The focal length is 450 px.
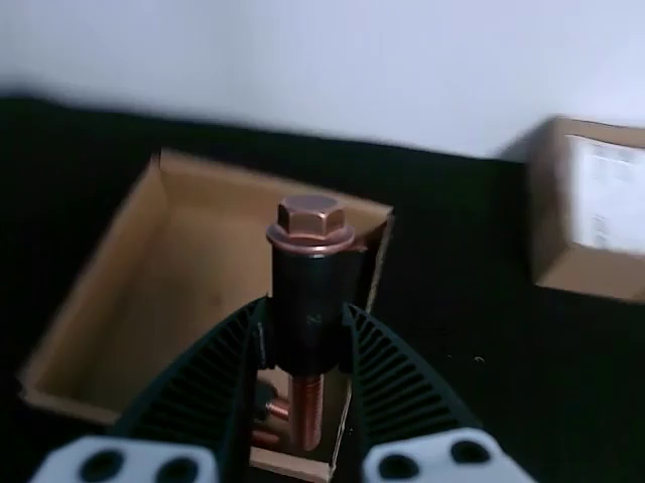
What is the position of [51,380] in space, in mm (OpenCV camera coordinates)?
(-141, 69, 227)

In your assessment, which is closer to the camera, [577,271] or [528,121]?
[577,271]

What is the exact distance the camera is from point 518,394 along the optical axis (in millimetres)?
268

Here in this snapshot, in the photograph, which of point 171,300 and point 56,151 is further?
point 56,151

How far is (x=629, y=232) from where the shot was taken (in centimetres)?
28.4

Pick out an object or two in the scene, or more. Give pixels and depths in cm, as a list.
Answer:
- copper hex-headed bolt (309, 224): 11.1 cm
- open brown cardboard box (192, 273): 30.1 cm
- black cylindrical sleeve (307, 287): 11.4 cm

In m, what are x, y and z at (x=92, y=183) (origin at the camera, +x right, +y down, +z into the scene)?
(-0.181, -0.044, 0.341)

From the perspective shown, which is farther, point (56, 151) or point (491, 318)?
point (56, 151)

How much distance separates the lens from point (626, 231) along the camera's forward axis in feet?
0.931

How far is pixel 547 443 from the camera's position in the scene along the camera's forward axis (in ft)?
0.835

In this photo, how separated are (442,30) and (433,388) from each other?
0.265m

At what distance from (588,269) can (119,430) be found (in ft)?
0.926

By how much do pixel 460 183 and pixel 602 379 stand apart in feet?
0.542

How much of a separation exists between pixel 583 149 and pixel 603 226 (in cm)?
6.9

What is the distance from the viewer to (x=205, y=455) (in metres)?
0.074

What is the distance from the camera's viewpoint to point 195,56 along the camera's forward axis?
1.087 feet

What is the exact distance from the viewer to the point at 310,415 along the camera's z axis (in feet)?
0.440

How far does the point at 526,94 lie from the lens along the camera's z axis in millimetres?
323
